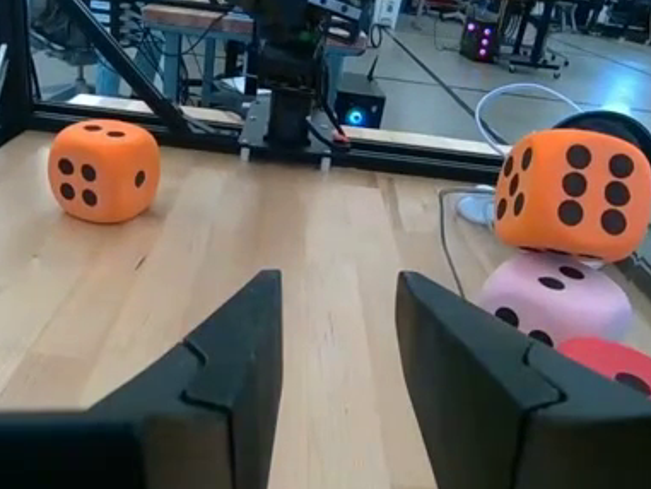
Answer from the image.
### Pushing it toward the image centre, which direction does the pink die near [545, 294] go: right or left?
Left.

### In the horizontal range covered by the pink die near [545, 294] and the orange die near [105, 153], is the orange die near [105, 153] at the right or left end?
Left.

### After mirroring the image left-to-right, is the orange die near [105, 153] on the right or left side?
Right.

